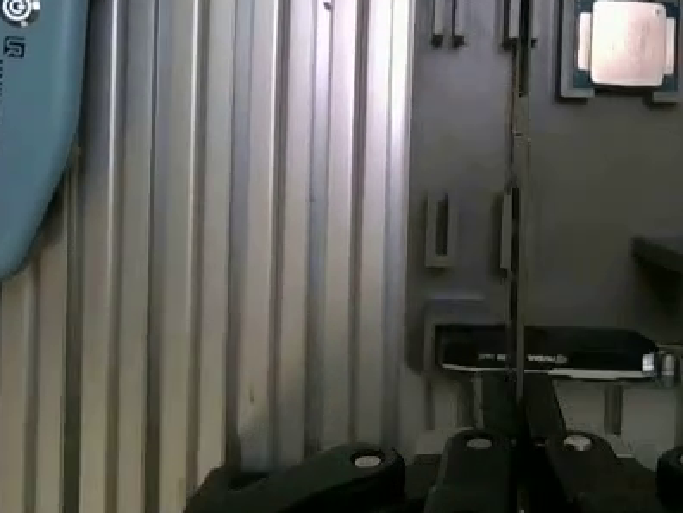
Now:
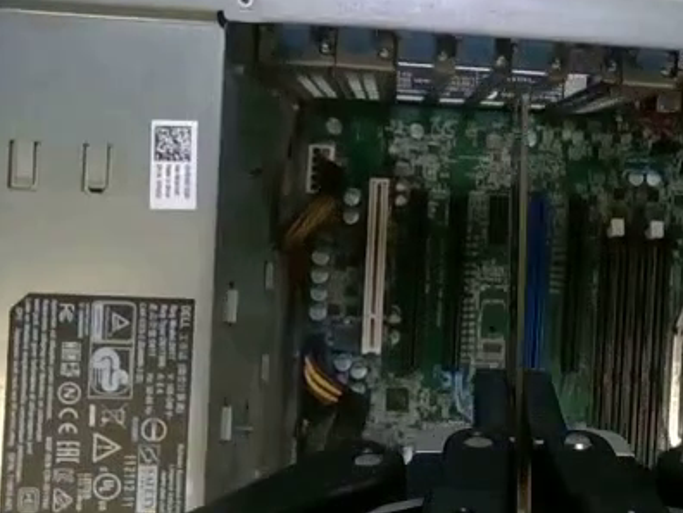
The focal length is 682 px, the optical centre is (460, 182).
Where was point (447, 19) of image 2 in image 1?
out of view
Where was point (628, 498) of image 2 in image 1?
on the gripper
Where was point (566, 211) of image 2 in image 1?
out of view
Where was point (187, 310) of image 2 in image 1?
out of view
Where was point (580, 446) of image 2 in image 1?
on the gripper
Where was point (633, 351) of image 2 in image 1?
out of view
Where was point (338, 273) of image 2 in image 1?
out of view
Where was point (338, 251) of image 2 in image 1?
out of view
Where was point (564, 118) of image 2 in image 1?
out of view
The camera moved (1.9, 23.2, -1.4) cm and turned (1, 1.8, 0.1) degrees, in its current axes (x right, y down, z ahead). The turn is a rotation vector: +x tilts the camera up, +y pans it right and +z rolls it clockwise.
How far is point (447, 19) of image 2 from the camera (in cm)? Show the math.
Same point in image 1: out of view, so can't triangulate
Depth by eye ~ 19.8 cm
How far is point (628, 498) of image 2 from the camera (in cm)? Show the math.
Same point in image 1: it moves with the camera, so can't triangulate
Depth by eye ~ 8.9 cm
